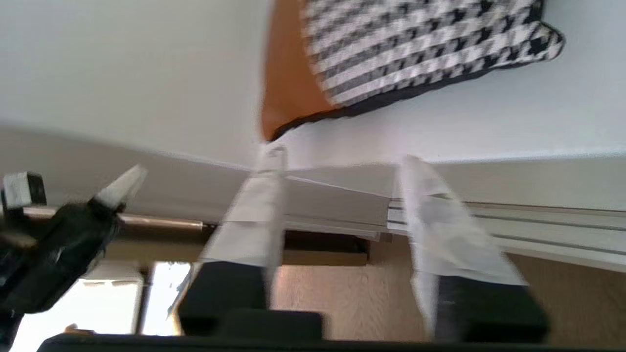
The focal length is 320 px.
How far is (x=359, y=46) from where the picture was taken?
31.9cm

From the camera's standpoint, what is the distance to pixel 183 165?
0.626 metres

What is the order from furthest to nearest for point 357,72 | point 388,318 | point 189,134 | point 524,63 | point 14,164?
point 388,318 → point 189,134 → point 14,164 → point 357,72 → point 524,63

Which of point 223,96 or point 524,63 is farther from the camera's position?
point 223,96

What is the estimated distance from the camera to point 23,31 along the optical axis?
47.1 cm

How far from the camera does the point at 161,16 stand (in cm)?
58.1

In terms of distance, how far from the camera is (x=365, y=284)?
3.706ft

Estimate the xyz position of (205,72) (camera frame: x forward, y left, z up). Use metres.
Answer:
(0.631, 0.223, 0.214)

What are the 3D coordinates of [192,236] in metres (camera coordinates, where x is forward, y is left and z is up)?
(0.799, 0.312, -0.148)

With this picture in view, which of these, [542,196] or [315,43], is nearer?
[315,43]

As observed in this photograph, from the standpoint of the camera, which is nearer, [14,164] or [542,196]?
[14,164]

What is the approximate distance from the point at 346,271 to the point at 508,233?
0.659 metres

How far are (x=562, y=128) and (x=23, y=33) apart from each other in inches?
27.55

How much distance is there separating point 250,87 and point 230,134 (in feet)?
0.381

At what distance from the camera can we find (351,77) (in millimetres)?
348

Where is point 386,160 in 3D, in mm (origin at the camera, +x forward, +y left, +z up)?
(399, -90, 22)

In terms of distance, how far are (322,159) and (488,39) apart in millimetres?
303

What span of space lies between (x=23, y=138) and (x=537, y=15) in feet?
2.195

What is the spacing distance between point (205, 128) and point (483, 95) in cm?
50.7

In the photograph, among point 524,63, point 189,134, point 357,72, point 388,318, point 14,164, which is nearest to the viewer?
point 524,63

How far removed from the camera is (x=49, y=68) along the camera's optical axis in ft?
1.604

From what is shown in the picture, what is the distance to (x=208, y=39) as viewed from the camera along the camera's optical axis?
0.632m

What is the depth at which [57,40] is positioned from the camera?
1.622ft
